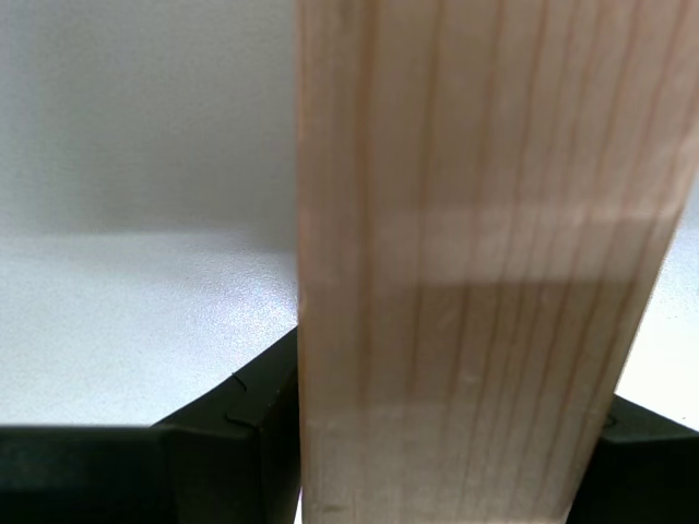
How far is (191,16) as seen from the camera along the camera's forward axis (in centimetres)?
10.0

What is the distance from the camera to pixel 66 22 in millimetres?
100

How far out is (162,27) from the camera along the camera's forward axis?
0.100 metres
